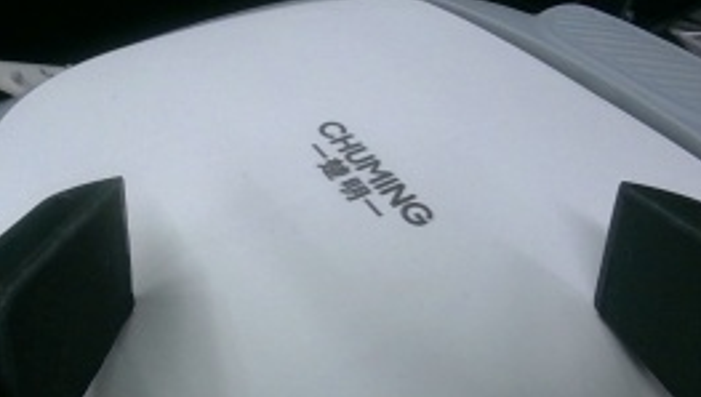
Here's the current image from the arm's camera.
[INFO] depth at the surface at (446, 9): 7.4 inches.
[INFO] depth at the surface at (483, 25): 7.1 inches.
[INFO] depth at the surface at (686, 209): 3.4 inches.
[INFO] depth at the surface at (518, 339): 3.7 inches.
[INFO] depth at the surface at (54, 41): 49.1 inches.
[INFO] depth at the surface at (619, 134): 5.8 inches.
